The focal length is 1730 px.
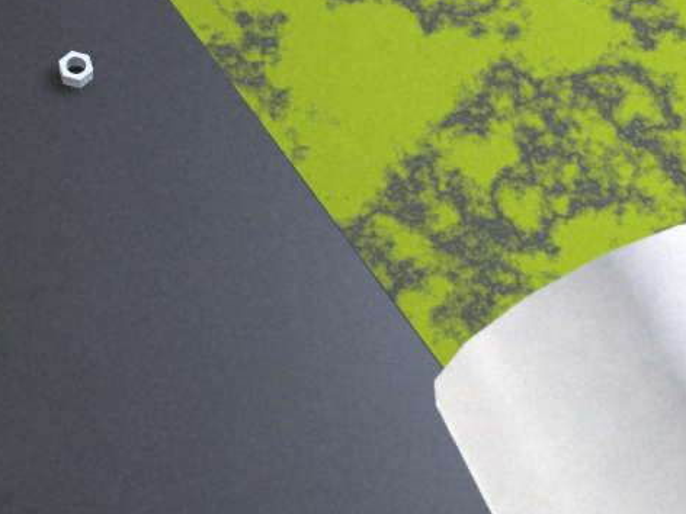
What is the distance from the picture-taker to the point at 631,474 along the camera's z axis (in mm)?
276

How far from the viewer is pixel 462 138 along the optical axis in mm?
1714

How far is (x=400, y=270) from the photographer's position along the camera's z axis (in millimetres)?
1638

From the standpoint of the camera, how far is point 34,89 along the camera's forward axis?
35.89 inches

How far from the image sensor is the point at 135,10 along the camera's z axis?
0.943 metres
